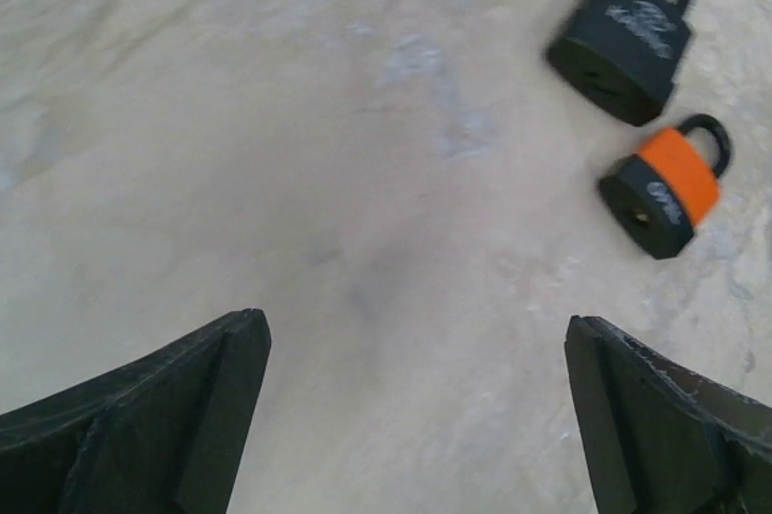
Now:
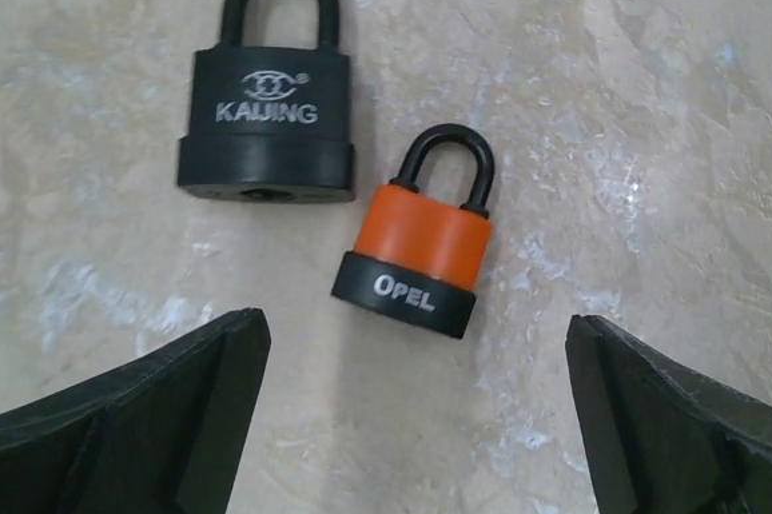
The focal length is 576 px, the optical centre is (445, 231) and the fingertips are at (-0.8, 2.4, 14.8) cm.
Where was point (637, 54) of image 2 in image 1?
out of view
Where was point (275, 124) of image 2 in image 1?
[641, 42]
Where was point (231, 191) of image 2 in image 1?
[583, 69]
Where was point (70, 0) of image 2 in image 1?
out of view
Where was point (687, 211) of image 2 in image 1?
out of view
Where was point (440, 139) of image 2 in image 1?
[705, 123]
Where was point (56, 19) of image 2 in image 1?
out of view
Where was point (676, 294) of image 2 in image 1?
out of view
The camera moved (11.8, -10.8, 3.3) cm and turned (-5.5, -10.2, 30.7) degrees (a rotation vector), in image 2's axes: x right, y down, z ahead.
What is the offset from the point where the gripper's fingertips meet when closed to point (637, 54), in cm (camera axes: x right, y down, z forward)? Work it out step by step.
In image 1: out of view, so can't triangulate
Estimated depth ≈ 22.2 cm
Right of the camera = (x - centre x) * depth / focal length = (637 - 445) * 22.2 / 576 = 7.4 cm
Down from the camera = (y - centre y) * depth / focal length = (54 - 231) * 22.2 / 576 = -6.8 cm
From the fingertips = (right, down, depth) - fingertips = (7.4, -6.8, 22.2) - (-0.8, 2.4, 14.8) = (8.2, -9.2, 7.4) cm
Between the fingers? no
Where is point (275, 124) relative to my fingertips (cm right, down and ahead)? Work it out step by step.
In image 1: (641, 42)
Lens distortion: small
With the camera's turn undone = (641, 42) rotated by (5.5, 10.2, -30.7) degrees = (613, -145)
Parallax in x = 613 - 275 = 338 px
Pixels from centre = 613 - 445 = 168 px
Depth = (focal length * move right - pixels from centre * move ahead) / parallax = (576 * 11.8 - 168 * 3.3) / 338 = (6796.8 - 554.4) / 338 = 6242.4 / 338 = 18.5 cm
Right of the camera = (x - centre x) * depth / focal length = (275 - 445) * 18.5 / 576 = -5.5 cm
Down from the camera = (y - centre y) * depth / focal length = (124 - 231) * 18.5 / 576 = -3.4 cm
From the fingertips = (right, down, depth) - fingertips = (-5.5, -3.4, 18.5) - (-0.8, 2.4, 14.8) = (-4.7, -5.8, 3.7) cm
Between the fingers? no
